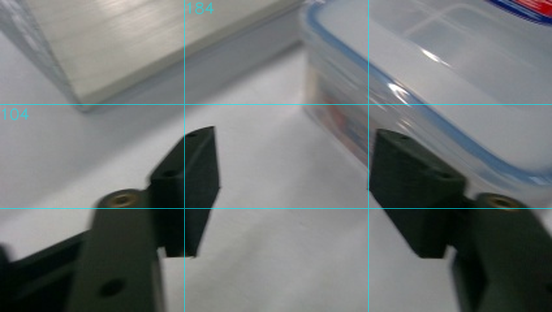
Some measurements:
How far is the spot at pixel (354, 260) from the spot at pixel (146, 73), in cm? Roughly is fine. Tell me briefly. Around 18 centimetres, point to point.
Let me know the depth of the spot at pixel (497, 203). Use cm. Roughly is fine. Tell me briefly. 7 centimetres or so.
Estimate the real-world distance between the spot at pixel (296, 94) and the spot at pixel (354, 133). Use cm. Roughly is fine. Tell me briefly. Approximately 6 centimetres.
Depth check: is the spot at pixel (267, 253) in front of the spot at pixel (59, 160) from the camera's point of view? yes
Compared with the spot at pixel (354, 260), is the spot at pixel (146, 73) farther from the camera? yes
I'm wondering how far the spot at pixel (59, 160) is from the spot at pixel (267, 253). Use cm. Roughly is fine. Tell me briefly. I get 14 centimetres.
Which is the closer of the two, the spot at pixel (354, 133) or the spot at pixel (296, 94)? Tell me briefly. The spot at pixel (354, 133) is closer to the camera.
